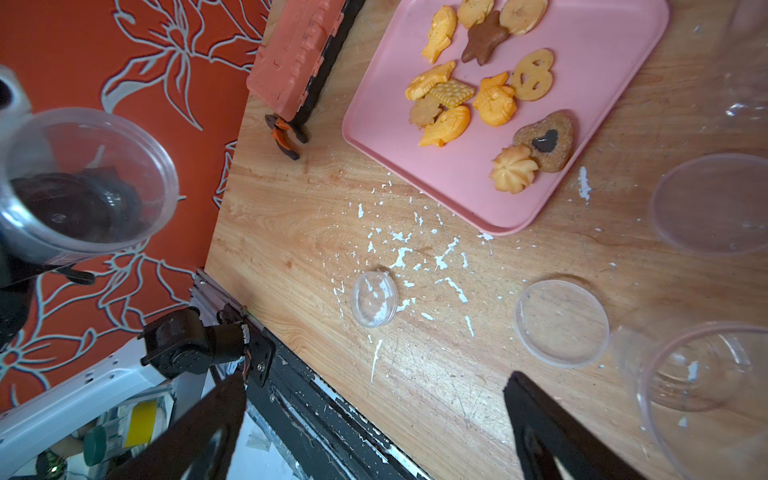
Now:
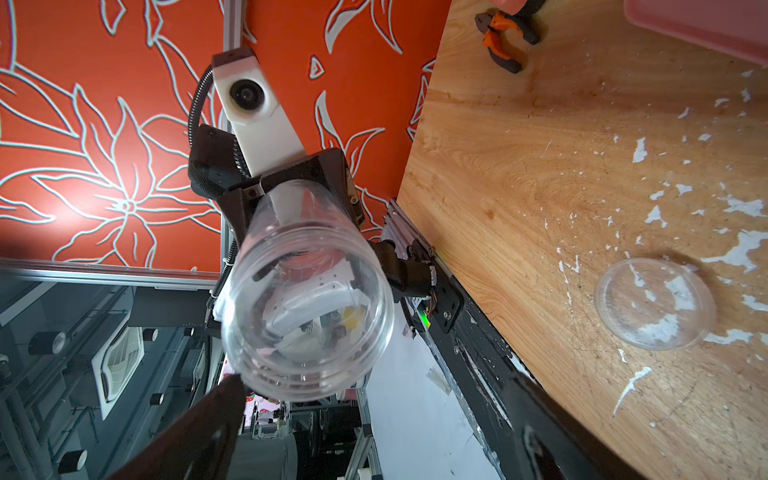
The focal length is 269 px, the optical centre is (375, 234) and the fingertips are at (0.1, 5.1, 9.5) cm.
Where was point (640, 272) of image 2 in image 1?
[369, 281]
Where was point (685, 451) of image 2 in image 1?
[400, 382]
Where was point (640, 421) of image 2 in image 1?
[382, 377]
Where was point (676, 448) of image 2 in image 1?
[397, 383]
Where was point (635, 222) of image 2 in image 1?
[364, 252]
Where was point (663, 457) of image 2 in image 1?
[393, 393]
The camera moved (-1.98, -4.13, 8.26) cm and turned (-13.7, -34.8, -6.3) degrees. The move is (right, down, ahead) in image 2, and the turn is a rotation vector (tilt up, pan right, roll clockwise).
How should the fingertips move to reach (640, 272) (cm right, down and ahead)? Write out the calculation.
Same point in image 1: (369, 281)
Lens distortion: small
With the camera's turn undone = (369, 281) rotated by (13.7, 34.8, 6.3) degrees = (550, 226)
Parallax in x = 550 − 640 = -90 px
Pixels from centre = 550 − 375 = 175 px
Depth = (focal length × move right − pixels from centre × move ahead) / parallax = (269 × (-1.98) − 175 × 8.26) / (-90) = (-532.62 − 1445.5) / (-90) = -1978.12 / (-90) = 22.0 cm
Right of the camera ≈ 21.7 cm
Down from the camera ≈ 2.9 cm
Offset = (right, down, depth) − fingertips = (21.7, 2.9, 22.0) − (0.1, 5.1, 9.5) = (21.6, -2.2, 12.5) cm
If I closed now, would that point be between the fingertips? no
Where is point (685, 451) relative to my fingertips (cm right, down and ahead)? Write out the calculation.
Same point in image 1: (400, 382)
Lens distortion: small
With the camera's turn undone = (400, 382) rotated by (13.7, 34.8, 6.3) degrees = (568, 343)
Parallax in x = 568 − 685 = -117 px
Pixels from centre = 568 − 375 = 193 px
Depth = (focal length × move right − pixels from centre × move ahead) / parallax = (269 × (-1.98) − 193 × 8.26) / (-117) = (-532.62 − 1594.18) / (-117) = -2126.8 / (-117) = 18.2 cm
Right of the camera ≈ 20.9 cm
Down from the camera ≈ 13.7 cm
Offset = (right, down, depth) − fingertips = (20.9, 13.7, 18.2) − (0.1, 5.1, 9.5) = (20.8, 8.6, 8.7) cm
If I closed now, would that point be between the fingertips? no
